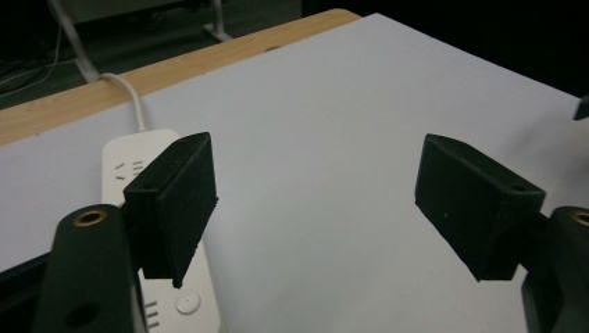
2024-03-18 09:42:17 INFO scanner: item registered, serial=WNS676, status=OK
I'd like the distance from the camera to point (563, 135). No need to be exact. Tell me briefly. The depth is 15 inches.
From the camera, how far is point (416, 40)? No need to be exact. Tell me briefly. The depth is 21 inches.
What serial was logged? WNS676
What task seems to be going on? Unclear; the open gripper is near a power strip.
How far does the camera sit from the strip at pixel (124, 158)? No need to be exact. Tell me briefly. Its depth is about 10 inches.
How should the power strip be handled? Grip its sides; don't pull the cord.
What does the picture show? Two dark gripper fingers are open above a white surface with a white power strip on the left.
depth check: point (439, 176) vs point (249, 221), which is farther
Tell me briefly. Point (249, 221) is more distant.
